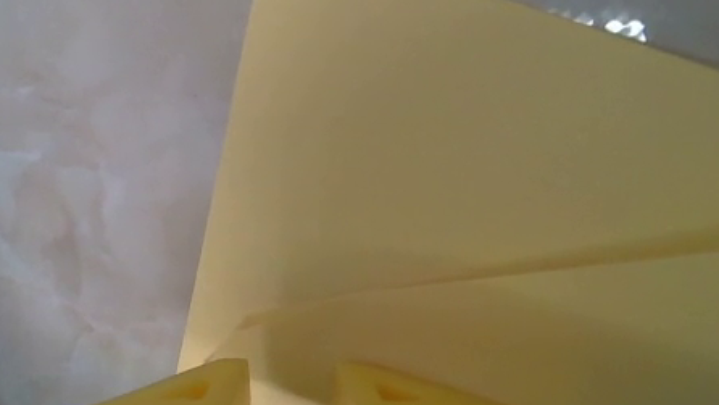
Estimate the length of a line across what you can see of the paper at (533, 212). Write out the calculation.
True span ~ 6.1 cm
Edges: (224, 149), (706, 248)
Apparent span = sqrt((706 - 224)**2 + (248 - 149)**2) = 492 px
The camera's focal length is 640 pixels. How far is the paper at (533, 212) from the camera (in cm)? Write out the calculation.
Distance from the camera = focal length * true span / apparent span = 640 * 6.1 / 492 = 7.9 cm
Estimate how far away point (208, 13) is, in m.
0.091
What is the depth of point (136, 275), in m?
0.112
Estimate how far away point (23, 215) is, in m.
0.128
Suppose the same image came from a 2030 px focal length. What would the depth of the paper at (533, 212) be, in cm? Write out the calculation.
Distance from the camera = focal length * true span / apparent span = 2030 * 6.1 / 492 = 25.2 cm
